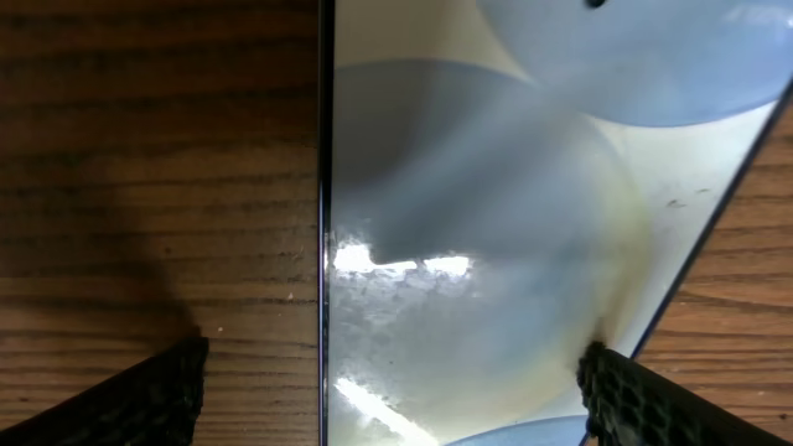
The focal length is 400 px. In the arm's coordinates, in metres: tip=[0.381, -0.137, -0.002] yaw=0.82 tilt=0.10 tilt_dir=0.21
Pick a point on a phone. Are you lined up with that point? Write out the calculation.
Phone: at (543, 125)
Spot straight below the gripper: (392, 353)
Offset right in the image ≈ 0.027 m
Offset up in the image ≈ 0.056 m
Image right, in the arm's axes = (cos(yaw), sin(yaw)) = (cos(0.82), sin(0.82)) = (0.682, 0.731)
Image up, in the arm's axes = (-sin(yaw), cos(yaw)) = (-0.731, 0.682)
Move = offset right × image right + offset up × image up = 0.027 × (0.682, 0.731) + 0.056 × (-0.731, 0.682) = (-0.023, 0.058) m
Target = tip + move = (0.381, -0.137) + (-0.023, 0.058) = (0.358, -0.079) m
Length of the move = √((-0.023)² + 0.058²) = 0.062 m
Lined up (within 0.02 m)? 0.062 ≥ 0.02, so no
